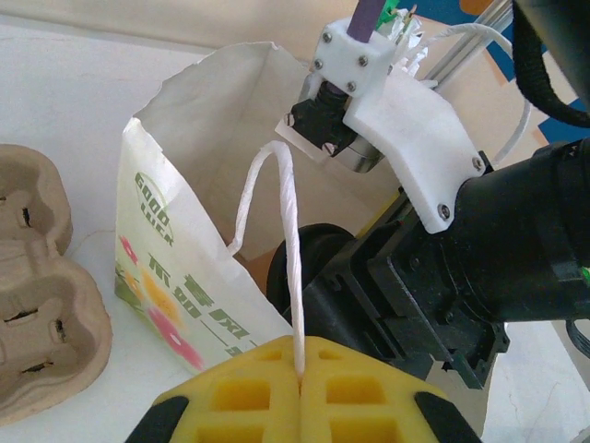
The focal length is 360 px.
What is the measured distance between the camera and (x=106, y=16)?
1.677 ft

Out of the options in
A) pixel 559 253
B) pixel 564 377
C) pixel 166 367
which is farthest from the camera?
pixel 564 377

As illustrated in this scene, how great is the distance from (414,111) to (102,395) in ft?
1.120

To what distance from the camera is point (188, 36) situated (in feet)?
1.899

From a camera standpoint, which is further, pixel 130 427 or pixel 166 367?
pixel 166 367

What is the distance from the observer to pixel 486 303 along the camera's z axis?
12.3 centimetres

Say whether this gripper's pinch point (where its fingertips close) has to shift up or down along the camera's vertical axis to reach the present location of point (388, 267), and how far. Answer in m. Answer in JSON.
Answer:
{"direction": "up", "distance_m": 0.020}

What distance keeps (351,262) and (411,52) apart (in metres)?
0.386

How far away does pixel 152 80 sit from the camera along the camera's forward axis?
50.1 centimetres

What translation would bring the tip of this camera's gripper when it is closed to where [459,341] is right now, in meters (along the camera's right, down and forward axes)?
(0.054, 0.006, 0.029)

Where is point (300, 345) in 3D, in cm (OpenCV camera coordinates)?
(0.1, 2.7, 7.8)

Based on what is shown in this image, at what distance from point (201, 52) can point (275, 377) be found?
604 millimetres

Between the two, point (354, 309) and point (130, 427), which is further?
point (130, 427)

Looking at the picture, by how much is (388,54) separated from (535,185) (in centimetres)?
6.1

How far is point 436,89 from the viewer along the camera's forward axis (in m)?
0.864

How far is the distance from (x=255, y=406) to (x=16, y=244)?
28.6cm

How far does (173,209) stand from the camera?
6.36 inches

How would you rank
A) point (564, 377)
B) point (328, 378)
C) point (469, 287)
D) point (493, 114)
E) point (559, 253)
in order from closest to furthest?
point (328, 378) < point (559, 253) < point (469, 287) < point (564, 377) < point (493, 114)

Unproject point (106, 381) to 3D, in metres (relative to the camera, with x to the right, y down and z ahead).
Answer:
(-0.169, 0.144, 0.322)

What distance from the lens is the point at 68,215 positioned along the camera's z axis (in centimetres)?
30.0

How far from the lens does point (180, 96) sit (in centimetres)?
21.6

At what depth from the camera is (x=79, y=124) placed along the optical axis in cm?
42.5

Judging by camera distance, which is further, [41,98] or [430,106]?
[41,98]

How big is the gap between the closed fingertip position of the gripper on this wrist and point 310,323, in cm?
4.2

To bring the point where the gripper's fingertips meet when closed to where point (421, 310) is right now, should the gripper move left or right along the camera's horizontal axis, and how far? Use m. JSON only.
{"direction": "right", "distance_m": 0.039}

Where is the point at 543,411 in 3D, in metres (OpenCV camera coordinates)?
(0.371, 0.284, 0.537)

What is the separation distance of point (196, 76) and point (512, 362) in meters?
0.604
